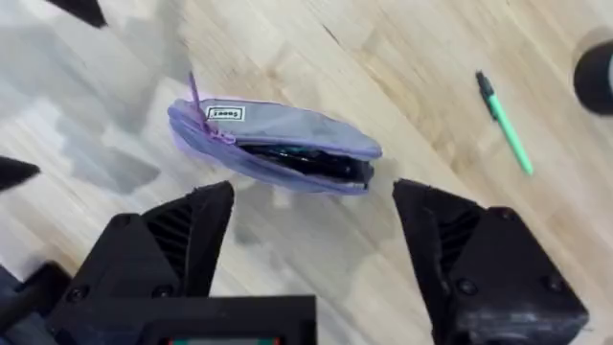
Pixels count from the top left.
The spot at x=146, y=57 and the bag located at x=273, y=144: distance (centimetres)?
19.4 cm
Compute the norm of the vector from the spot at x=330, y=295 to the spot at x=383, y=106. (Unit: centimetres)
24.1 cm
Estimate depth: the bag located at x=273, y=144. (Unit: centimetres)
32.4 cm
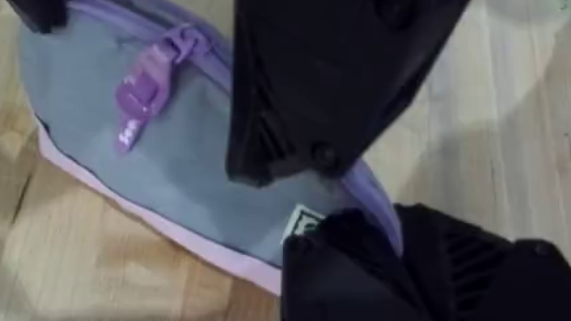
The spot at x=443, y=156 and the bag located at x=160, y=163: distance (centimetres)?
18.9 cm
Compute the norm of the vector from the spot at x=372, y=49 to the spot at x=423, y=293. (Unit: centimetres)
9.8 cm
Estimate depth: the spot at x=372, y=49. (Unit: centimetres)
8.3 cm
